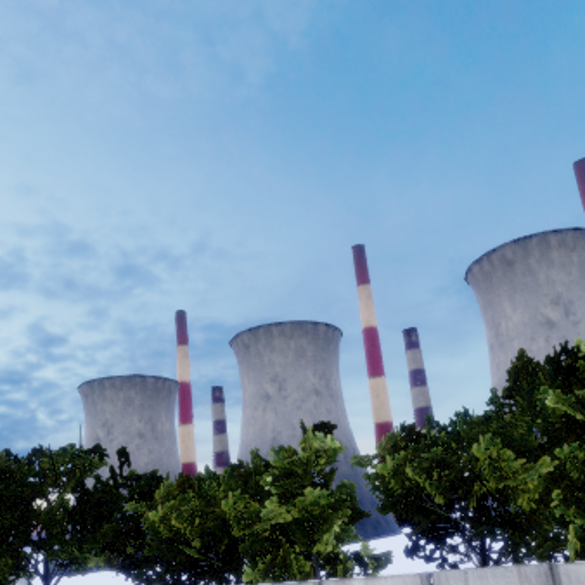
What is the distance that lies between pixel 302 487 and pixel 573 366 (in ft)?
27.9

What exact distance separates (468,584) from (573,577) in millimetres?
2241

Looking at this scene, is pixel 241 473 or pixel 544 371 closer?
pixel 544 371

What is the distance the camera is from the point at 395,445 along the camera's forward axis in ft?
53.0

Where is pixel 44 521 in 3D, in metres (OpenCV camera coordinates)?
(-10.48, 10.15, 23.78)

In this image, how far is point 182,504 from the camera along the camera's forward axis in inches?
689

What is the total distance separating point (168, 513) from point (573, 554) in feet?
40.6

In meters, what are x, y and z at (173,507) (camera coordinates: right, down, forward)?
(-3.69, 7.07, 17.26)

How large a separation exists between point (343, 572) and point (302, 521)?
1780 millimetres

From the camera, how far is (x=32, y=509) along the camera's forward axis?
22.9 meters

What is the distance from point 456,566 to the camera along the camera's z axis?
14598mm

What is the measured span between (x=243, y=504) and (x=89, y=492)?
10229mm

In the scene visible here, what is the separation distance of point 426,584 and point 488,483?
4.10 meters

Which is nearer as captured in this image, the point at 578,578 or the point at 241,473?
the point at 578,578

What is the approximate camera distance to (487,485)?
1412cm

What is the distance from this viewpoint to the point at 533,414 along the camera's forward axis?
50.5 feet

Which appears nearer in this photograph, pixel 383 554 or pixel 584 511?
pixel 584 511

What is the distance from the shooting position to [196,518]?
690 inches

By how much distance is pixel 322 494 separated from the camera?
15.4 m

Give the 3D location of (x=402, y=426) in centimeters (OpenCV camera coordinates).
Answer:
(370, 469, 1768)

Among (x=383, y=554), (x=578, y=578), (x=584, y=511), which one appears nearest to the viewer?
(x=578, y=578)

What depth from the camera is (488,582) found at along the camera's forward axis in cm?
1056

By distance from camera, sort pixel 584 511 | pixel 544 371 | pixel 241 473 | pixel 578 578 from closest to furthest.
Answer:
1. pixel 578 578
2. pixel 584 511
3. pixel 544 371
4. pixel 241 473
